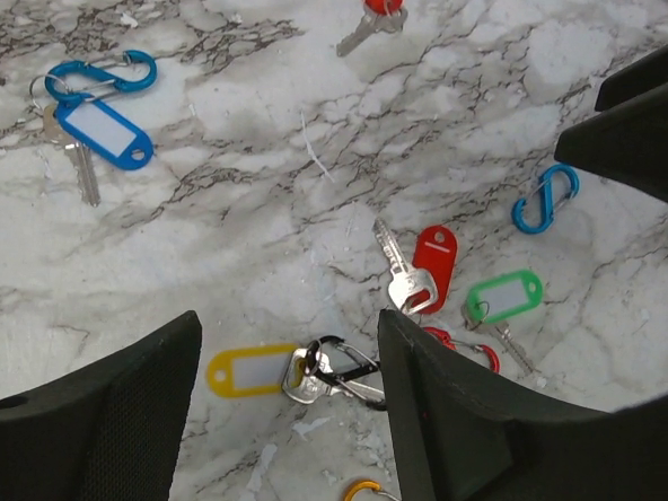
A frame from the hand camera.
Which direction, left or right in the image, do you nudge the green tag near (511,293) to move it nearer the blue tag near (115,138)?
left

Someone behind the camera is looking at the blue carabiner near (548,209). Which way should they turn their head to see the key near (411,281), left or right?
left

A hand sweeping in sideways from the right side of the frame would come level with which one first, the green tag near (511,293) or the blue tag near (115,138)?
the green tag

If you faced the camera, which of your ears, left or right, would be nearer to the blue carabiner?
left

